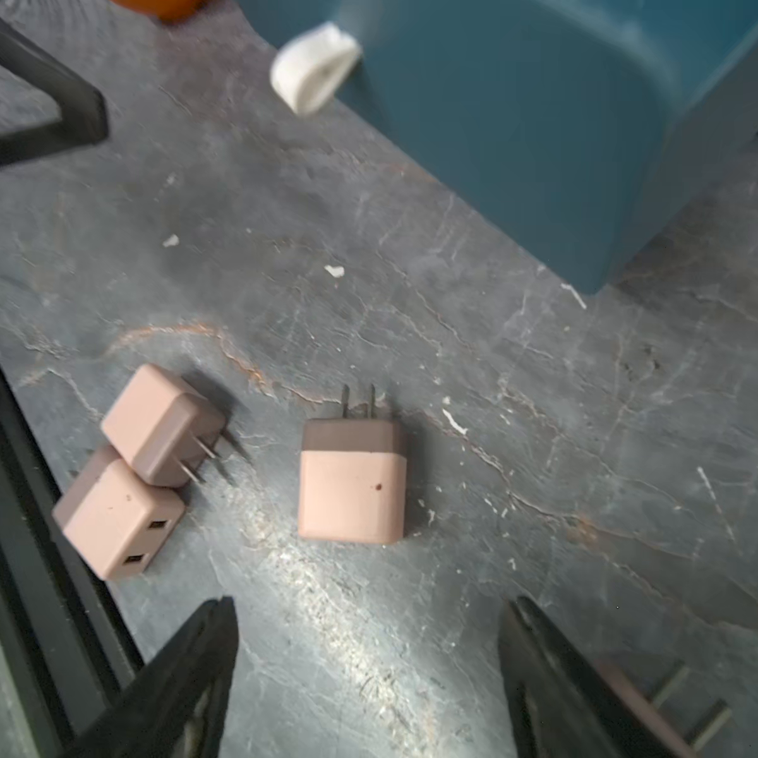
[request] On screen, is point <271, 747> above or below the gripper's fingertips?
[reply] below
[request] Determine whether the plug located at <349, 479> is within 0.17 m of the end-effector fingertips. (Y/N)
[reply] Y
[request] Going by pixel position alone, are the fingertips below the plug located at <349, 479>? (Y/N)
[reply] Y
